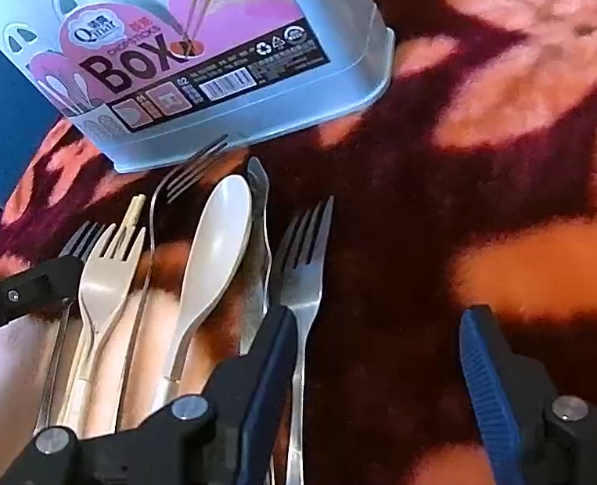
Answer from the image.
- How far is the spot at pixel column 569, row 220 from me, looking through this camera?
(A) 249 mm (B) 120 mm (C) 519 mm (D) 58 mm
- (B)
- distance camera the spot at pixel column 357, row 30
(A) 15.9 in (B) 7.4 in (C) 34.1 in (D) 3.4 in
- (B)
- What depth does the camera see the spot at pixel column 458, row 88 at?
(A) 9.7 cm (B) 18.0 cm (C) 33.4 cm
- (B)
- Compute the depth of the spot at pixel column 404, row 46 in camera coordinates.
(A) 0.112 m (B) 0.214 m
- (B)
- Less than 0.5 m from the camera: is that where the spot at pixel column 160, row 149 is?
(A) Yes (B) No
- (A)
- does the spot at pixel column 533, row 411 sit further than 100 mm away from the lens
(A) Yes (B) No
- (B)
